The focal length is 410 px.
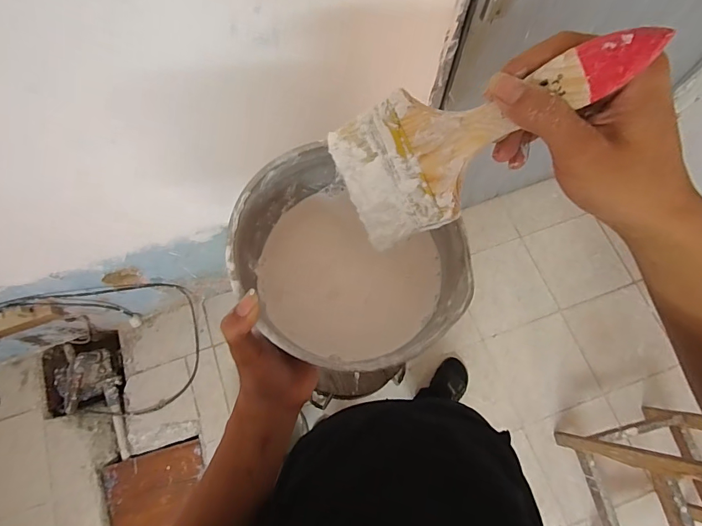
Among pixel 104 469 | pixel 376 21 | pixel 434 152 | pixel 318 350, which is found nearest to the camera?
pixel 434 152

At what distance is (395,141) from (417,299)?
0.151m

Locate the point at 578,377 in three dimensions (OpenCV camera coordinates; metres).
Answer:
(0.772, 0.390, 1.402)

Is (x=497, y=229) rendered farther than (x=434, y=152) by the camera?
Yes

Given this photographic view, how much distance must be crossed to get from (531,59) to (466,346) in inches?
51.60

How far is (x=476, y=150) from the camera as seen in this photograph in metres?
0.249

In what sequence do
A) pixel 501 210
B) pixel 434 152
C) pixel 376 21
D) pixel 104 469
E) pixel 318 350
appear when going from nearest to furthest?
1. pixel 434 152
2. pixel 318 350
3. pixel 376 21
4. pixel 104 469
5. pixel 501 210

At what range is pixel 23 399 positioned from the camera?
1.361 meters

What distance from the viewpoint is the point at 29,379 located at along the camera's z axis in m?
1.371

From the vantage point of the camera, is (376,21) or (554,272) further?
(554,272)

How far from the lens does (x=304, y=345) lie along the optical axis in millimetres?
358

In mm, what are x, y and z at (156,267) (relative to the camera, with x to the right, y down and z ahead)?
(-566, 13, 1170)

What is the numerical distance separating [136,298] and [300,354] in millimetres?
1228

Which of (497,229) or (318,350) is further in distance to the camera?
(497,229)

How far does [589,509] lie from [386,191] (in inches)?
56.52

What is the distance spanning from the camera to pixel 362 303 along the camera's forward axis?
37.2 cm

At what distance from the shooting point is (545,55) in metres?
0.212

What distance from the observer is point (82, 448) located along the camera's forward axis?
4.257ft

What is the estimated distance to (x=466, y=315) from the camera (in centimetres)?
145.7

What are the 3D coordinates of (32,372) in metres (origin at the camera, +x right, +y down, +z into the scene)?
(-1.101, 0.377, 1.376)

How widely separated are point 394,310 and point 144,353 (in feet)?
4.402

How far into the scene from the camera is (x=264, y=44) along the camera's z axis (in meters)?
0.613

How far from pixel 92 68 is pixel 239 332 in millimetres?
571
